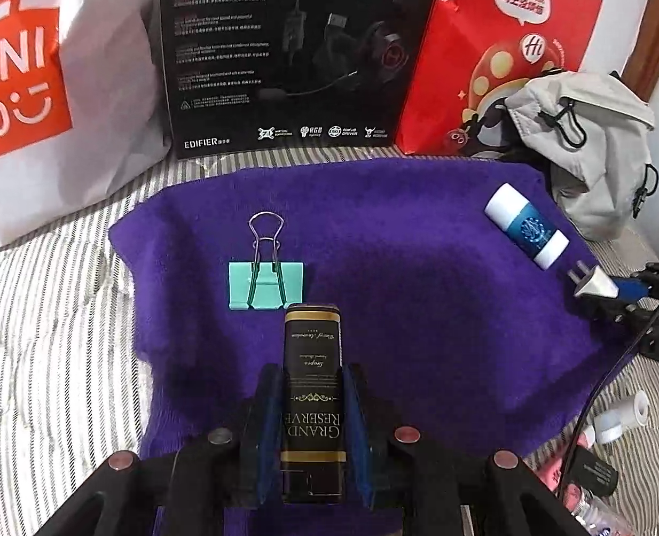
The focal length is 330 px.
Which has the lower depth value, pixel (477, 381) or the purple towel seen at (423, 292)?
Pixel (477, 381)
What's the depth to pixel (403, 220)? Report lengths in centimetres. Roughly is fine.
Roughly 24 centimetres
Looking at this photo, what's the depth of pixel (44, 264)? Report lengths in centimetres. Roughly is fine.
Roughly 18 centimetres
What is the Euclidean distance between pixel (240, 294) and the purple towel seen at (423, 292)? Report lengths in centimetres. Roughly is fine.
Roughly 11 centimetres
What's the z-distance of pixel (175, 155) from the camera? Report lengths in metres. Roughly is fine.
Roughly 0.25 metres
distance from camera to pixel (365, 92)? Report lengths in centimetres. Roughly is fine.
Roughly 26 centimetres
